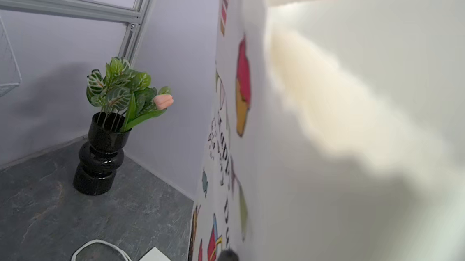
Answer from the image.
**Does hugging the left side of the frame give more or less clearance from the plant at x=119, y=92 than hugging the right side?
A) less B) more**
A

**Which half of the frame is the worse place to drop a tool that must not touch the black vase, left or right?
A) left B) right**
A

**To put the black vase dead centre, is aiming the camera a bit more to the right the correct fix?
A) no B) yes**
A

**Which side of the frame, right or left, holds the plant?
A) left B) right**
A

